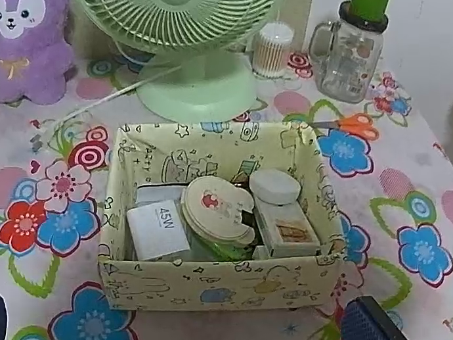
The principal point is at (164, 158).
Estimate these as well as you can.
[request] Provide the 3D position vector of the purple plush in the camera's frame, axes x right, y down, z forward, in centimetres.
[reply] (-19.1, -16.2, 50.8)
